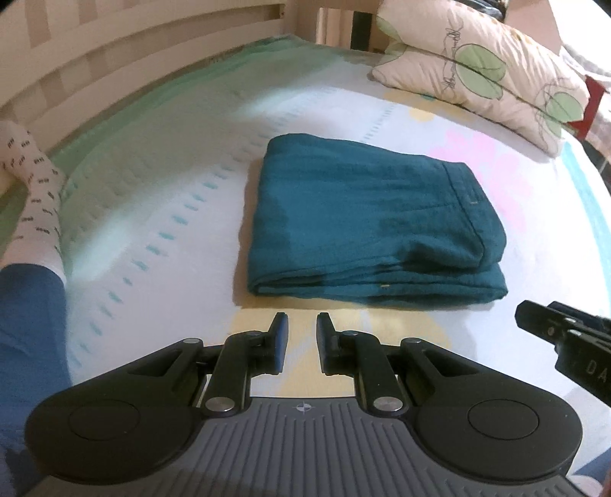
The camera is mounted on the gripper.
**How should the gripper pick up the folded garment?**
Pinch it gently across its folded layers and lift slowly so it stays folded.

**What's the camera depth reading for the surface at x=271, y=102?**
The depth is 55.0 cm.

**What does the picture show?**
A black two-fingered gripper faces a folded teal garment lying on a bed with a patterned sheet.

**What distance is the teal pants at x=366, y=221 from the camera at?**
About 32.2 cm.

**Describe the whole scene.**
A folded teal garment lies on a light sheet with colourful patterns, with a black gripper in the foreground. Pale pillows with green leaf designs are stacked at the top right, and a light slatted rail runs along the left. Part of another black device shows at the right edge, and white fabric with dark marks and a blue section is at the left edge.

